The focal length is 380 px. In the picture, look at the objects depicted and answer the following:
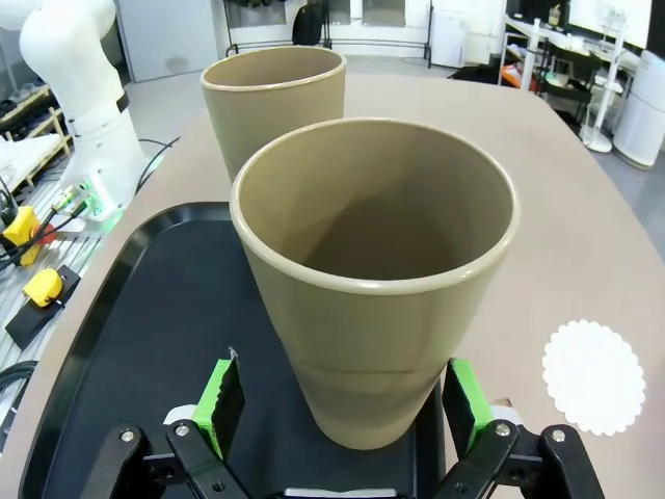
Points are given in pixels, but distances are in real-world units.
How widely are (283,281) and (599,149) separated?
9.525 ft

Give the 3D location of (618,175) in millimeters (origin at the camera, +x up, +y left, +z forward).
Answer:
(591, -1900, 1964)

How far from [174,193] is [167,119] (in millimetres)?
2636

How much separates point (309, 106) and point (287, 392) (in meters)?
0.168

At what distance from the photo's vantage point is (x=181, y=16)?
2.861 m

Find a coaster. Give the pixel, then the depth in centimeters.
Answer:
(592, 377), 22.2 centimeters

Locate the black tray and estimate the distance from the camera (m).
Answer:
(147, 323), 0.264 m

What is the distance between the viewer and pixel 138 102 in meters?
2.898

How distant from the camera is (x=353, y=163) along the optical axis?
14.4 centimetres

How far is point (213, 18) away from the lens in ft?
9.608

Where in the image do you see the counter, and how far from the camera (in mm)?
(561, 208), 354 mm

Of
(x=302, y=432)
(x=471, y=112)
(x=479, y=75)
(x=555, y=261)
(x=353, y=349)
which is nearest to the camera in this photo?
(x=353, y=349)

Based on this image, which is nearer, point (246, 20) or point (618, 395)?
point (618, 395)

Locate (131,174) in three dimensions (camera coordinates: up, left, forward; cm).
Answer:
(15.0, 34.1, 55.6)

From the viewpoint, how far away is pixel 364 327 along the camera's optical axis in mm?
91

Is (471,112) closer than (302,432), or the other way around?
(302,432)

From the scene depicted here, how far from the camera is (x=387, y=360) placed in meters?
0.104

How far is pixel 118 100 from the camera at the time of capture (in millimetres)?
488

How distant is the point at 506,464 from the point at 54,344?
0.328 meters

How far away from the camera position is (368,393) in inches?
4.93
